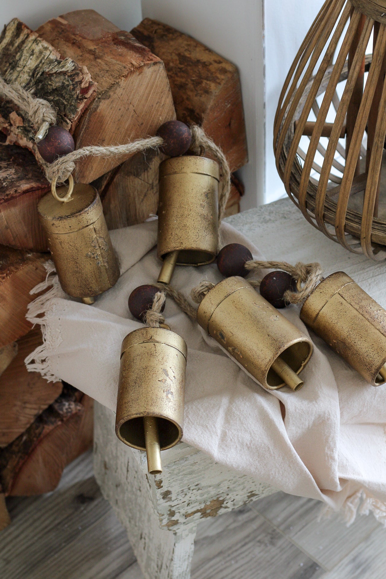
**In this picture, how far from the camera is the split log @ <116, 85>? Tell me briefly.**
About 70.3 centimetres from the camera.

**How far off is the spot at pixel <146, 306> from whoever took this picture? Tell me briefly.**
68.5 centimetres or so.

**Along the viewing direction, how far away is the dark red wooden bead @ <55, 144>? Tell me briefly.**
Looks like 66.4 centimetres.

